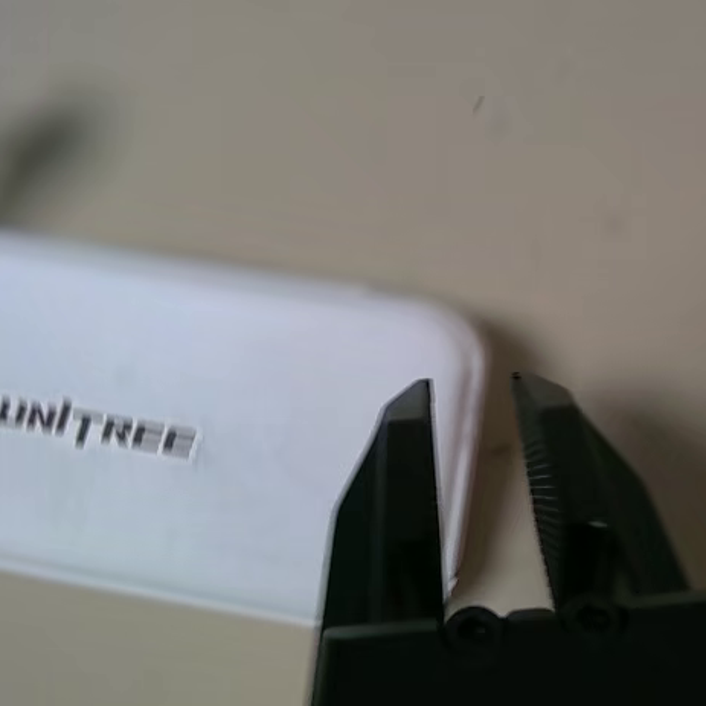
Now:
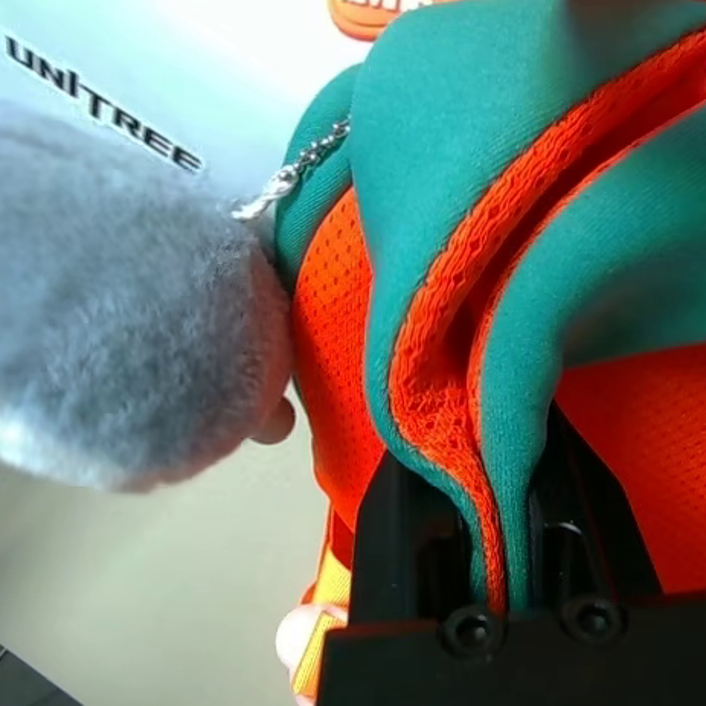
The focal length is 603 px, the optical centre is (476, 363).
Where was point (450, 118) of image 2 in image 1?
out of view
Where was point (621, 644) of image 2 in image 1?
on the gripper
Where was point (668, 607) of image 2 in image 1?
on the gripper
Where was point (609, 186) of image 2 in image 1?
out of view
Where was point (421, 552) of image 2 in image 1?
on the gripper
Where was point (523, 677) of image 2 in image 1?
on the gripper
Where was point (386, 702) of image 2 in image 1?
on the gripper
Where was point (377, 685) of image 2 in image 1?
on the gripper
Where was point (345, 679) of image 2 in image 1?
on the gripper
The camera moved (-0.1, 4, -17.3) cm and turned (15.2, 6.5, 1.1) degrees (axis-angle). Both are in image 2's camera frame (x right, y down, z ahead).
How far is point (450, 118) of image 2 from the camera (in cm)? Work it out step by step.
In image 1: out of view, so can't triangulate
Depth ≈ 7.9 cm
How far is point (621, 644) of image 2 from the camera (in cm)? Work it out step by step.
In image 1: it moves with the camera, so can't triangulate
Depth ≈ 6.5 cm
